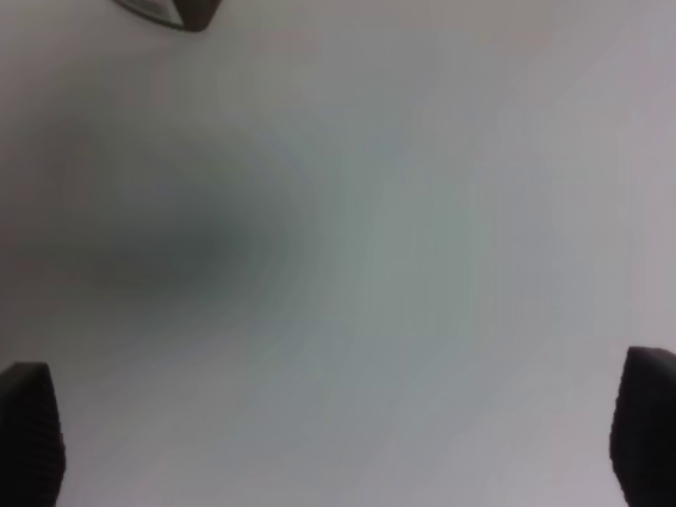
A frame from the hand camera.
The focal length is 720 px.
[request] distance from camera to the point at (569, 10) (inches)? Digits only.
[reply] 13.1
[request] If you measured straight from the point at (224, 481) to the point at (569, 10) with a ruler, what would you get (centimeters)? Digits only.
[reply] 25.2
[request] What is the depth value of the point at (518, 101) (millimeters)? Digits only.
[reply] 321
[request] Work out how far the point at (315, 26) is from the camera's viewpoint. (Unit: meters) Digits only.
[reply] 0.328
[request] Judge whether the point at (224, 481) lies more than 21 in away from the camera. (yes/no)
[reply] No.
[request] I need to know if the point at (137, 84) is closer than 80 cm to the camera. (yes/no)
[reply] Yes.
